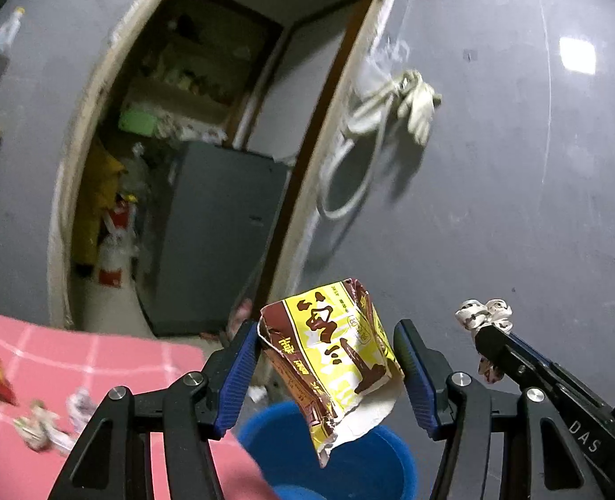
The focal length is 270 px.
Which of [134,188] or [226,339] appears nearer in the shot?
[226,339]

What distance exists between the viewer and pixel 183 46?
135.9 cm

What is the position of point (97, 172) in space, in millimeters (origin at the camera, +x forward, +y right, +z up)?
(1085, -1123, 410)

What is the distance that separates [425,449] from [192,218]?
3.626 ft

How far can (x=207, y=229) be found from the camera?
1046 millimetres

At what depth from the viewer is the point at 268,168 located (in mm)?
1152

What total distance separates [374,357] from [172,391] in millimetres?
76

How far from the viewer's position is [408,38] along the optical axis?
0.781 metres

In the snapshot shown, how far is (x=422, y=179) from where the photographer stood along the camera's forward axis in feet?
2.313

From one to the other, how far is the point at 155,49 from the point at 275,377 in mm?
2073

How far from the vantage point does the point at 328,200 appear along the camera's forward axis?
88.2 centimetres

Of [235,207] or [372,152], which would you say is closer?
[372,152]

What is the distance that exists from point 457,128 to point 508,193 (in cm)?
24.5

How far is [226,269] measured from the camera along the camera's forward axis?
3.792 ft

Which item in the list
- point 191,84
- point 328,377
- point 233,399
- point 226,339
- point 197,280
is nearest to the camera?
point 233,399

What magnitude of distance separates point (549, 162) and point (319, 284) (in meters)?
0.817

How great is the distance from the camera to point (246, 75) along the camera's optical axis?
1696mm

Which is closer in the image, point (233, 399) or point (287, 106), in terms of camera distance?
point (233, 399)

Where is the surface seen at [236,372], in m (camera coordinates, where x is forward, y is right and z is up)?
(0.082, -0.024, -0.041)

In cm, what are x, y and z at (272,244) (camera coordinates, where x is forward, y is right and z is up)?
(95.9, -12.2, 2.0)

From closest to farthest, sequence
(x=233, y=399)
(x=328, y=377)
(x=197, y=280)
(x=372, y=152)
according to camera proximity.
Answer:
(x=233, y=399) → (x=328, y=377) → (x=372, y=152) → (x=197, y=280)

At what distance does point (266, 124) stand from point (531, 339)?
168.6cm

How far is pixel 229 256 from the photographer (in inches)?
45.26
